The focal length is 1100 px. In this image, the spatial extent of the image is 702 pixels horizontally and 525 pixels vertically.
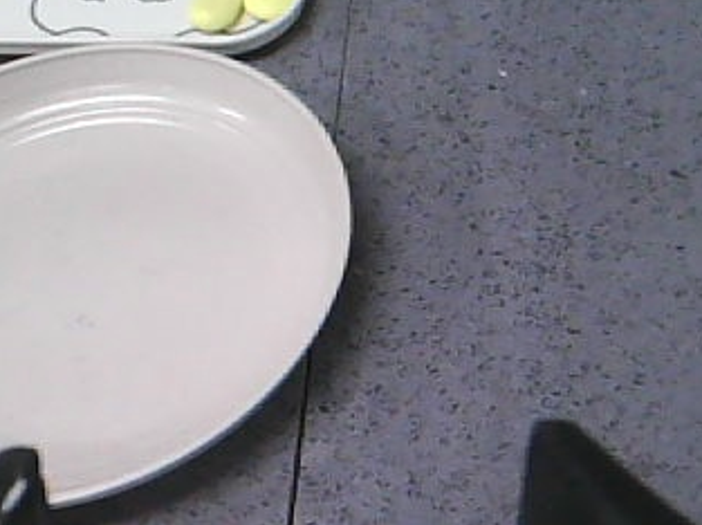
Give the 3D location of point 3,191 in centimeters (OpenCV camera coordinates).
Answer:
(-13.4, -2.7, 41.9)

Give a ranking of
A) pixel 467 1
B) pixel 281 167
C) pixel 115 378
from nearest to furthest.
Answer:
pixel 115 378
pixel 281 167
pixel 467 1

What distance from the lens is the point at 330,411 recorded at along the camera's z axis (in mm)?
349

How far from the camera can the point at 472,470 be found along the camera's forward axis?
33.3cm

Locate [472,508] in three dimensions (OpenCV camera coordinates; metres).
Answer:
(0.034, 0.070, 0.325)

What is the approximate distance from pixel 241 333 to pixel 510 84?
153 millimetres

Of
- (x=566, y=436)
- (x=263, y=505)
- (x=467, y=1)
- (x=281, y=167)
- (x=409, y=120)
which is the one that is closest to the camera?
(x=566, y=436)

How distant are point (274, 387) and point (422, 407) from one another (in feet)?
0.171

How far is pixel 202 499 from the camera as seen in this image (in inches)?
13.12

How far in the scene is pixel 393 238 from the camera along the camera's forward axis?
39.2cm

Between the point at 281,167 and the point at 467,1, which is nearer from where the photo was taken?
the point at 281,167

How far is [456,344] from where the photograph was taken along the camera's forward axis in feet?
1.186

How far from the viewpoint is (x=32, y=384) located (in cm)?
36.2

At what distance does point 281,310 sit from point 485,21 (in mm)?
171

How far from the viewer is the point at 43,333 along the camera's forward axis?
14.76 inches

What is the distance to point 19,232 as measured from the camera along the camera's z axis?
40.5 centimetres

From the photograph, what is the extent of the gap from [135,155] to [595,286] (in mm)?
178

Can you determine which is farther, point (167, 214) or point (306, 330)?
point (167, 214)

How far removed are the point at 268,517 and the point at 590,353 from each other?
11.3cm

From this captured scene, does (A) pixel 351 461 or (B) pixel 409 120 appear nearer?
(A) pixel 351 461

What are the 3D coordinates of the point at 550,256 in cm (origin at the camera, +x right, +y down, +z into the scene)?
(6.7, -0.2, 38.0)

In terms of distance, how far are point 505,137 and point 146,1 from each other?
0.178 meters

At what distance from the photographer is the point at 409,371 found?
0.356 meters
